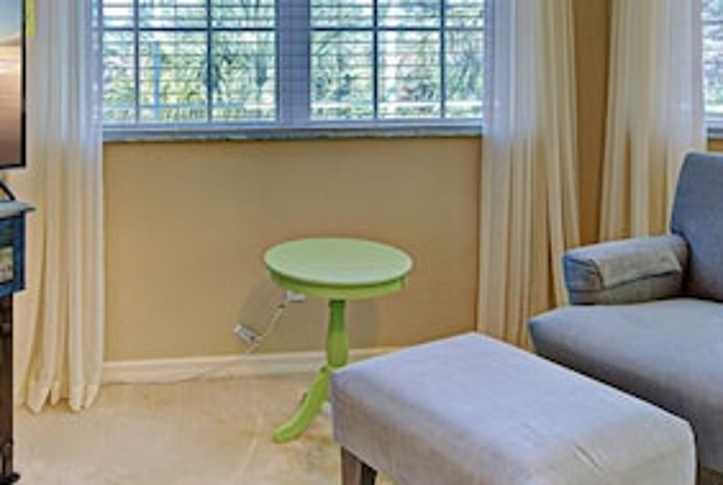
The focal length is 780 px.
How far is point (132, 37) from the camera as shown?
2762 millimetres

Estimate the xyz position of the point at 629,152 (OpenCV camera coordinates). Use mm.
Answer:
(999, -351, 2982)

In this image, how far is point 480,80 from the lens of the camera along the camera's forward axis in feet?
10.0

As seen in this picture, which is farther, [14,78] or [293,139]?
[293,139]

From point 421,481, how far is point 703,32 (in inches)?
79.0

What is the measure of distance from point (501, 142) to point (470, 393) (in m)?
1.39

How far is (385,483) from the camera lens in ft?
7.70

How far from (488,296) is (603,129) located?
80cm

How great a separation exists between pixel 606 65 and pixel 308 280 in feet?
5.08

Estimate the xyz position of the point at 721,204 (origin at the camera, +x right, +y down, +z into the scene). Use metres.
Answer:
(1.13, -0.14, 2.55)

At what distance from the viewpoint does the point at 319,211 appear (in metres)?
3.03

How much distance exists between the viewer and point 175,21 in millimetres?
2794

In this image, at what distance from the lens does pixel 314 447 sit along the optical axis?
254cm

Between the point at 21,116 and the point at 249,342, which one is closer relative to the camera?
the point at 21,116

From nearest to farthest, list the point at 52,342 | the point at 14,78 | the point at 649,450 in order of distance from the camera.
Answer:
the point at 649,450
the point at 14,78
the point at 52,342

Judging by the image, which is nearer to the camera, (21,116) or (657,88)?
(21,116)

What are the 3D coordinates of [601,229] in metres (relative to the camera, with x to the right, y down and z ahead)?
(0.93, -0.07, 3.16)

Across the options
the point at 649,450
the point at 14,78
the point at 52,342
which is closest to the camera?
the point at 649,450

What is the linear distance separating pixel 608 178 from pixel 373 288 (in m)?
1.19

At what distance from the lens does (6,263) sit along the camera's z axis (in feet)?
6.90

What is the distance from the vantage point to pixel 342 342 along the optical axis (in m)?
2.60

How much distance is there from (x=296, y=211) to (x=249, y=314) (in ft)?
1.44

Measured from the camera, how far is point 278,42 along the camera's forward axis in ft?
9.53
